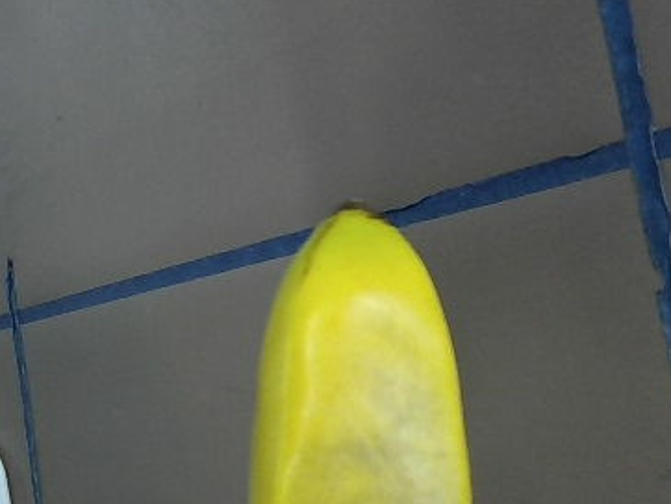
Prompt: From the viewpoint of this shot, is the spot at pixel 204,56 under 660 mm away? Reply YES or NO.
Response: YES

Prompt: From the viewpoint of this shot, is the spot at pixel 427,121 under 200 mm away? Reply YES or NO.
Response: NO

Prompt: From the viewpoint of this shot, is the spot at pixel 102,13 under 300 mm away? Reply YES or NO.
Response: NO

Prompt: From the viewpoint of this shot, is the spot at pixel 212,280 under 710 mm away? Reply YES or NO.
Response: YES

